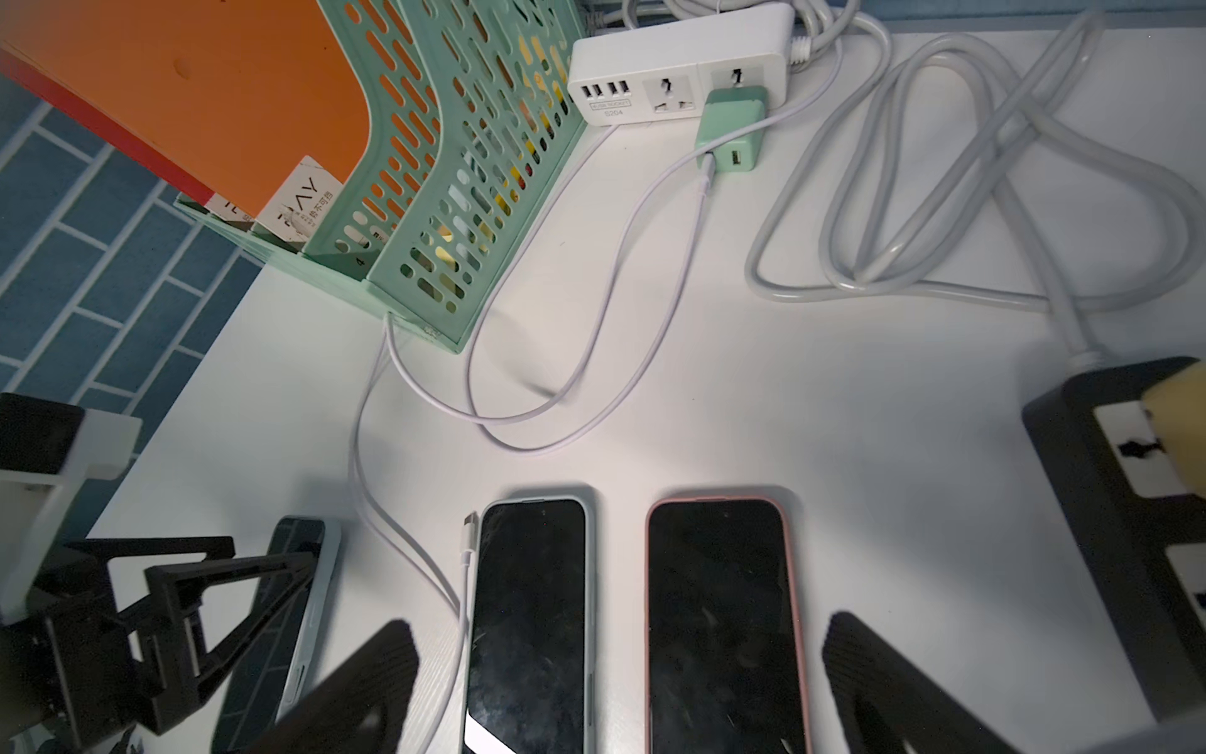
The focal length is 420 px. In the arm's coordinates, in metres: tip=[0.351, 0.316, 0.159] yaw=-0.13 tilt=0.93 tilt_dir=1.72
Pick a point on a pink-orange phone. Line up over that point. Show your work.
Pink-orange phone: at (721, 620)
Spot straight below the gripper: (701, 610)
Gap right in the picture ≈ 0.010 m
Gap up in the picture ≈ -0.004 m
Picture right, in the arm's axes = (cos(yaw), sin(yaw)) = (cos(-0.13), sin(-0.13)) = (0.992, -0.130)
Picture up, in the arm's axes = (-sin(yaw), cos(yaw)) = (0.130, 0.992)
Move = gap right * picture right + gap up * picture up = 0.010 * (0.992, -0.130) + (-0.004) * (0.130, 0.992) = (0.009, -0.005) m
Goal = tip + move = (0.351, 0.316) + (0.009, -0.005) = (0.360, 0.311) m
Distance to move = sqrt(0.009^2 + (-0.005)^2) = 0.010 m
Already lined up (within 0.02 m)? 0.010 < 0.02, so yes
